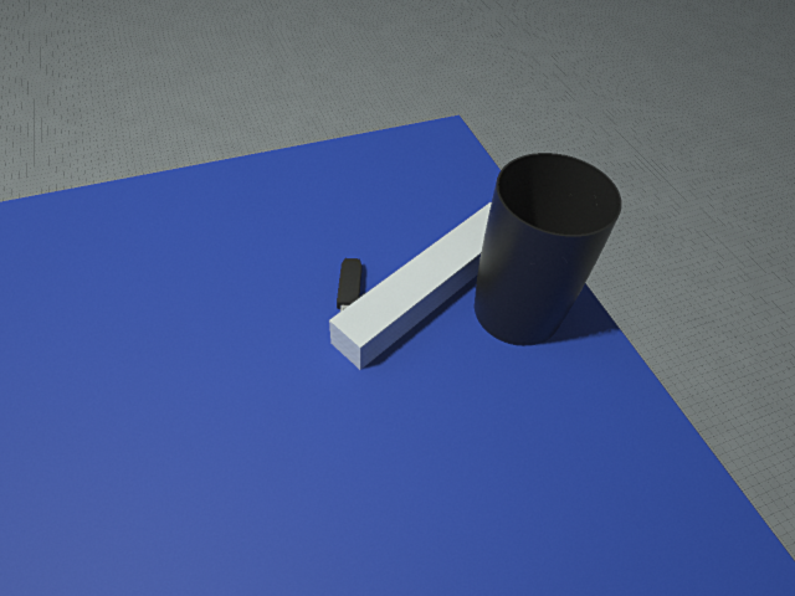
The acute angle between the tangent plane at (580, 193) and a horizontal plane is 90 deg.
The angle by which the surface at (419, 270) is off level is 0 deg.
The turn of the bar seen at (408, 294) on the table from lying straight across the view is 45 deg.
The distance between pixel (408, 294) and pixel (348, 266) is 5.6 cm.
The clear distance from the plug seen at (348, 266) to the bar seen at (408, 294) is 0.5 cm.
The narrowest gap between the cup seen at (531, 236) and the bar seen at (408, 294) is 0.8 cm.
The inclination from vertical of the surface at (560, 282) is 1 deg.
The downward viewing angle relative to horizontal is 51 deg.
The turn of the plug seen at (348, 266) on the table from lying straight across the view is 88 deg.
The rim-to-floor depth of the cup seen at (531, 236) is 9.9 cm.
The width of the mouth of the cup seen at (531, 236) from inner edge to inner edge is 6.4 cm.
